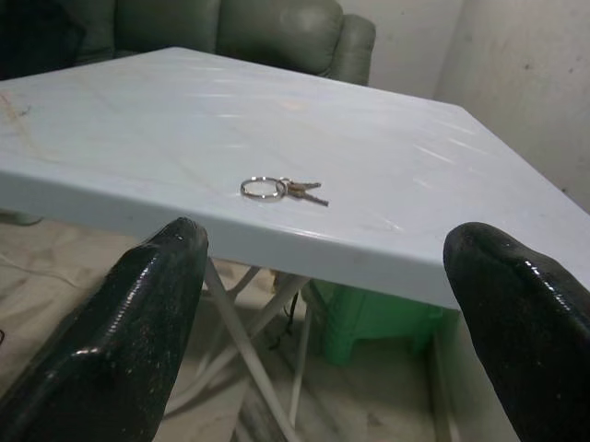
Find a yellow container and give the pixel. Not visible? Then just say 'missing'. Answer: missing
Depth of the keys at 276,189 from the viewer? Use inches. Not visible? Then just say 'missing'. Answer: It's 14.1 inches away.
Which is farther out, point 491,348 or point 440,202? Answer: It's point 440,202.
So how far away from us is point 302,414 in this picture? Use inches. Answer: 35.5 inches.
